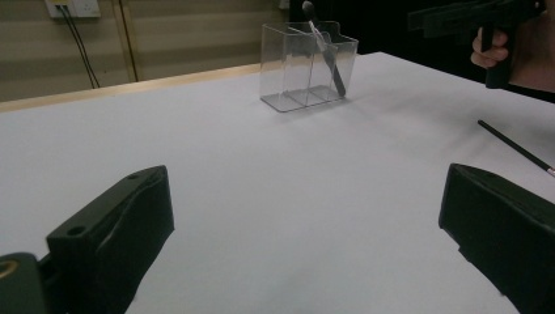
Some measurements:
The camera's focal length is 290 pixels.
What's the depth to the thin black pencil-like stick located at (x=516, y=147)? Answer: around 34.7cm
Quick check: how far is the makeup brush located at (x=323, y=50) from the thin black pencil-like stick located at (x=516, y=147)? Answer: around 26.6cm
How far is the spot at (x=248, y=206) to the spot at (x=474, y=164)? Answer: around 25.9cm
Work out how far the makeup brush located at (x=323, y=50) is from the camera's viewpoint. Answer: around 36.2cm
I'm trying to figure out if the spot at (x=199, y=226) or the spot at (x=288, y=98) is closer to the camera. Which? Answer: the spot at (x=199, y=226)
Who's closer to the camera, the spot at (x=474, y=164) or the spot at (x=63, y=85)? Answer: the spot at (x=474, y=164)
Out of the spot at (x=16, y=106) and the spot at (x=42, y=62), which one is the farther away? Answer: the spot at (x=42, y=62)
